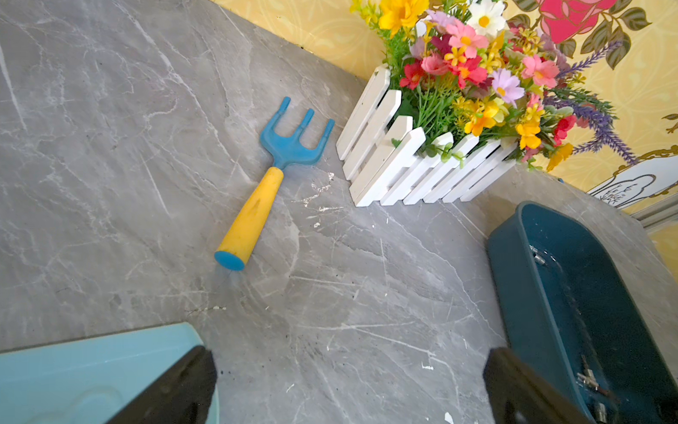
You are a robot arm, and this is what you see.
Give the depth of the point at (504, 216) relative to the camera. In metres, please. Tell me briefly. The scene depth at the point at (504, 216) is 0.440 meters.
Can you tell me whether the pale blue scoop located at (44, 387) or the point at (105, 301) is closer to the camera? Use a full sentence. Measured from the camera, the closer of the pale blue scoop located at (44, 387) and the point at (105, 301) is the pale blue scoop located at (44, 387).
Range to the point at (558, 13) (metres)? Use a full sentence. Seen from the camera, the point at (558, 13) lies at a depth of 0.400 meters.
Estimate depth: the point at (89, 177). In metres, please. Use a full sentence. The point at (89, 177) appears at a camera distance of 0.234 meters.
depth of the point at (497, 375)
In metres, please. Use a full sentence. Looking through the camera, the point at (497, 375) is about 0.089 meters away.
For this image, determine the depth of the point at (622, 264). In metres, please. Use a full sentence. The z-distance from the camera to the point at (622, 264) is 0.514 meters.
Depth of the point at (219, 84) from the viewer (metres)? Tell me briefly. The point at (219, 84) is at a depth of 0.339 meters.
